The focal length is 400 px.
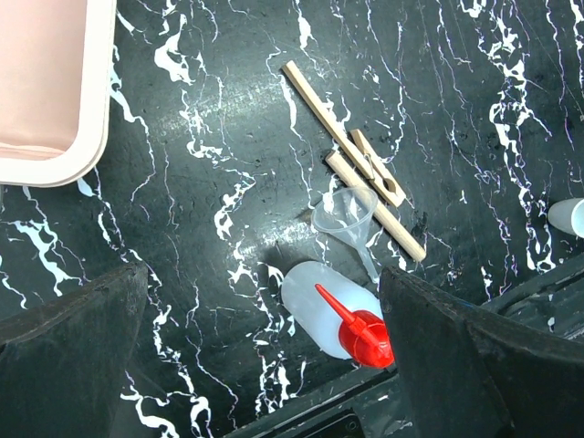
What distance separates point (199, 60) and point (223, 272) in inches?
7.62

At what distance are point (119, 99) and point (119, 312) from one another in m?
0.265

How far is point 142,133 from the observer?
0.337m

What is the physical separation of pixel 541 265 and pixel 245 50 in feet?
1.399

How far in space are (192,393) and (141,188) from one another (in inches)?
8.10

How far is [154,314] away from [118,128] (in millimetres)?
171

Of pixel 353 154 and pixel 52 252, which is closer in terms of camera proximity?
pixel 52 252

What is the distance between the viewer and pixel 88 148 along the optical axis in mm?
196

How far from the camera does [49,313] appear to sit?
8.9 cm

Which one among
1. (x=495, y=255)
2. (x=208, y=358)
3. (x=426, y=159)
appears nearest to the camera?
(x=208, y=358)

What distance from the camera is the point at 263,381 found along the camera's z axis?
1.316 feet

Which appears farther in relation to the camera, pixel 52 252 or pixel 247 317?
pixel 247 317

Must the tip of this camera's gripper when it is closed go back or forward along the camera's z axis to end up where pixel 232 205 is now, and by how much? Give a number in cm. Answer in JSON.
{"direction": "forward", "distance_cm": 22.0}

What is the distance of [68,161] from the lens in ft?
0.633

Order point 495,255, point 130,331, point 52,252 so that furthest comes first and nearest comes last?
point 495,255 → point 52,252 → point 130,331

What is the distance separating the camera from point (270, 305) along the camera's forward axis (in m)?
0.393

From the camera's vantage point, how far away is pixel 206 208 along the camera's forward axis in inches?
14.23

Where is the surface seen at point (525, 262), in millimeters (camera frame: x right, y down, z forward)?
(277, 52, 485)

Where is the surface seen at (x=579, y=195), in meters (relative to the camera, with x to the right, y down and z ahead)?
(0.349, -0.028, 0.498)

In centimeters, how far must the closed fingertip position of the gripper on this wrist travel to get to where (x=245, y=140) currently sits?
23.7

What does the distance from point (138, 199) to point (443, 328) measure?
302 millimetres

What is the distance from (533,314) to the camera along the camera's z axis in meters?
0.501

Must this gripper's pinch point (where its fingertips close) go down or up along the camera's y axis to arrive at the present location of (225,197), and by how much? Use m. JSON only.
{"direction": "up", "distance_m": 0.039}

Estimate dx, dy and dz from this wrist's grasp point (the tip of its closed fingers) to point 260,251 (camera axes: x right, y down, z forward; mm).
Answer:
(-19, 12, 234)

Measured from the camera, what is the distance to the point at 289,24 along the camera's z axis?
36.4 centimetres

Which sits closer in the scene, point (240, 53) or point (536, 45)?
point (240, 53)

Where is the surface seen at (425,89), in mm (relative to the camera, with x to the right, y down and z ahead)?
(137, -133, 416)
